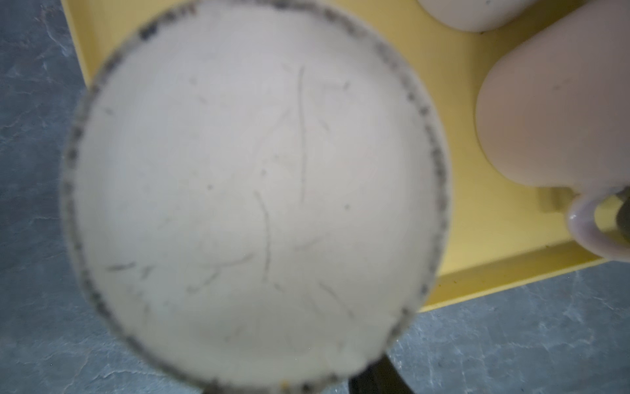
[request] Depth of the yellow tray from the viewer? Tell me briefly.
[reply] The yellow tray sits 0.136 meters from the camera.
